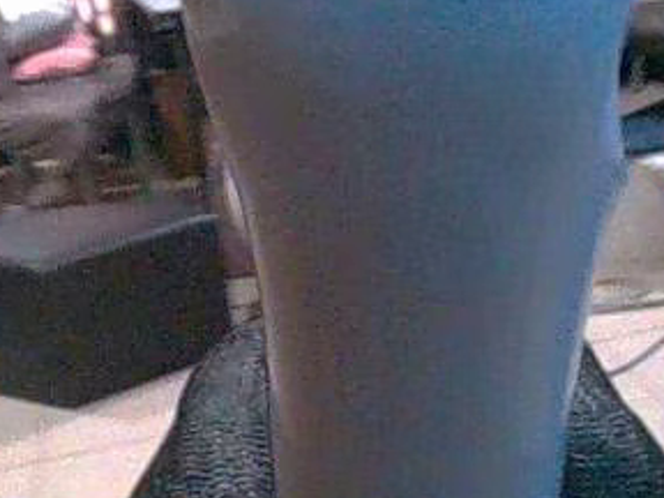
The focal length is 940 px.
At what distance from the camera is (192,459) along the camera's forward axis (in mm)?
68

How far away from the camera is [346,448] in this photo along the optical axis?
57 mm

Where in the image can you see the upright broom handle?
(411,261)

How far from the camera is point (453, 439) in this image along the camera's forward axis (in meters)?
0.056

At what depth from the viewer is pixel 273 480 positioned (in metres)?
0.064

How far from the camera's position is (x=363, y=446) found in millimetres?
56
